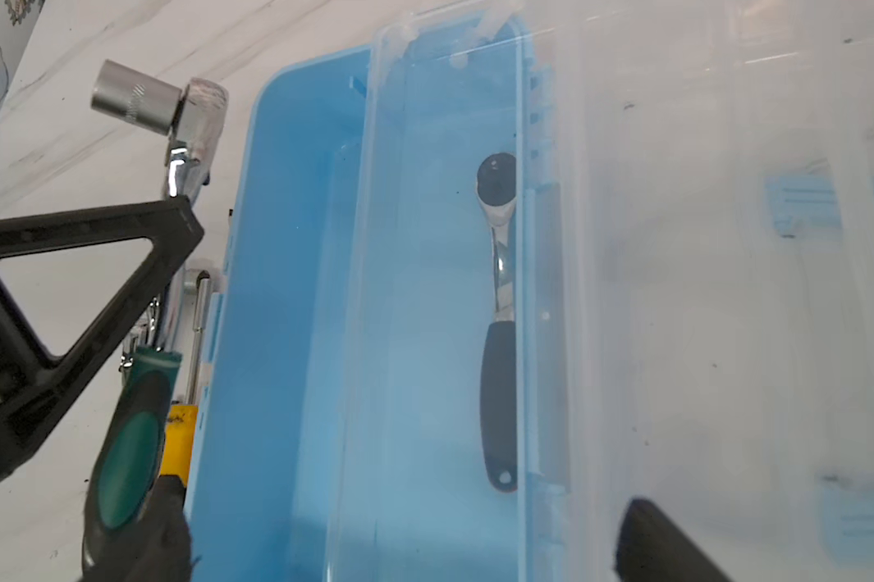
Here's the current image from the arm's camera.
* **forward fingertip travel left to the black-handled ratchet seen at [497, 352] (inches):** 5.7
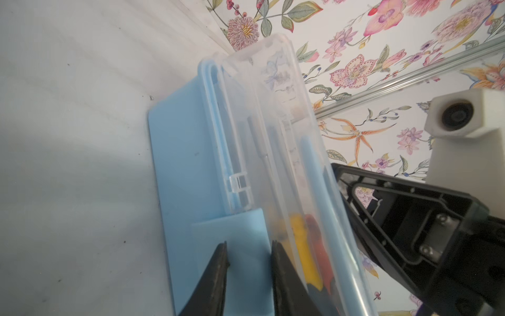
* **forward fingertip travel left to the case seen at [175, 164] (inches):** 2.2
